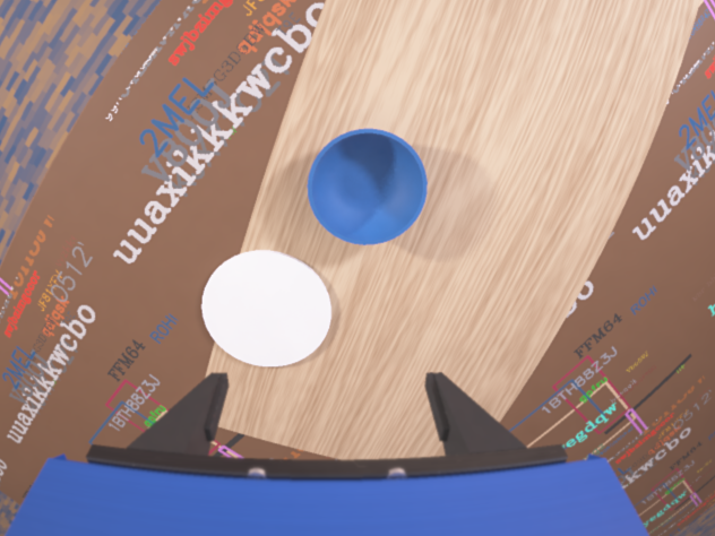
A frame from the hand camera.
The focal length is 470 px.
Query: Give an estimate of the distance between the coaster at pixel 266,308 and the bowl at pixel 367,187.
Result: 125 mm.
Query: What is the depth value of the spot at 617,10?
Result: 291 mm.
Query: Is the distance from the camera to the bowl at pixel 367,187 smaller than the distance from the camera to the spot at 70,92?
Result: Yes.
Query: Find the depth of the coaster at pixel 266,308.
Result: 368 mm.
Query: How far does the spot at 70,92 sit from the spot at 307,301?
Result: 890 mm.
